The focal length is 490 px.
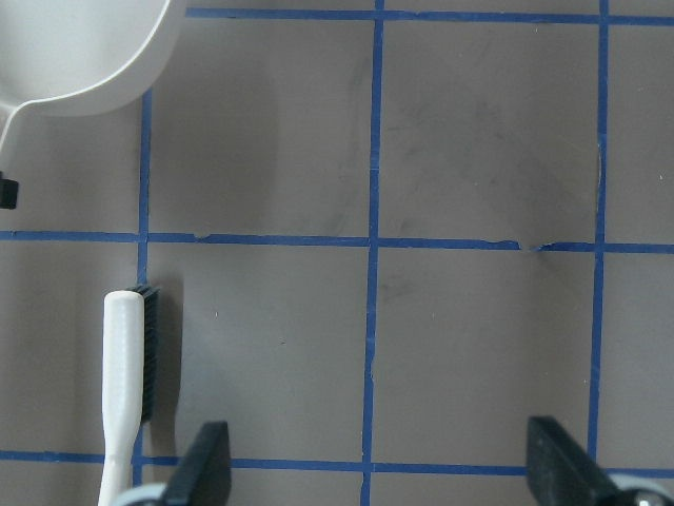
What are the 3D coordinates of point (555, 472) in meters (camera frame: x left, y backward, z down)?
(-0.055, -0.127, 0.058)

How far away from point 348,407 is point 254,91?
347 millimetres

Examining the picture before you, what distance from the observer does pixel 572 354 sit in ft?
1.675

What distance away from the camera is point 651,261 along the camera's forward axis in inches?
20.00

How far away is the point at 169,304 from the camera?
1.694 ft

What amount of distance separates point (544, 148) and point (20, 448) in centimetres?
64.4

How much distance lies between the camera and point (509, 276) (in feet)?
1.676

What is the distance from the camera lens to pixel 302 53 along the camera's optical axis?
0.510 meters

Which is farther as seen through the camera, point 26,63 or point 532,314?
point 532,314

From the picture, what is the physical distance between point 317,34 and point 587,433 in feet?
1.663

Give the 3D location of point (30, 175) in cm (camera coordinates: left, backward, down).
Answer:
(33.3, -51.5, -7.9)

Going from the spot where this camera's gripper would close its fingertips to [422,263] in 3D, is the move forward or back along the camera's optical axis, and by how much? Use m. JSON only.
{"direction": "forward", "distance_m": 0.352}

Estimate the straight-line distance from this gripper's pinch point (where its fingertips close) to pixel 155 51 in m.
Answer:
0.356

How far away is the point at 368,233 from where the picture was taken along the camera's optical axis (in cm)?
51.2

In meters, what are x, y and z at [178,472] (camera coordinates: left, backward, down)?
(0.039, -0.115, 0.053)

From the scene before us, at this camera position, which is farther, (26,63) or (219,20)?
(219,20)

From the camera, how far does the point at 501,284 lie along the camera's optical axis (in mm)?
511

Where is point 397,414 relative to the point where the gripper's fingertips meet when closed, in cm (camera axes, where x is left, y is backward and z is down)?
(-4.6, -35.4, 11.4)

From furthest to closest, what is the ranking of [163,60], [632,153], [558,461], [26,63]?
1. [632,153]
2. [26,63]
3. [163,60]
4. [558,461]

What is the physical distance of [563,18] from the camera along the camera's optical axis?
506 mm

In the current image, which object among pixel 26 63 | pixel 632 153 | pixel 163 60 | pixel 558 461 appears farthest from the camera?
pixel 632 153

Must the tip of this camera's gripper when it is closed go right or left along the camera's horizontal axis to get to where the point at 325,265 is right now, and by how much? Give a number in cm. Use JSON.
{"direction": "left", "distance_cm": 2.9}

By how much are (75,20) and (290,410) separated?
433mm

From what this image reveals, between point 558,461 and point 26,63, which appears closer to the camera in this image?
point 558,461

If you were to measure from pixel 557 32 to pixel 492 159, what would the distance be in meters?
0.149

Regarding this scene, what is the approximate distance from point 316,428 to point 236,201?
254 mm

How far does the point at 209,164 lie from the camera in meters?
0.513
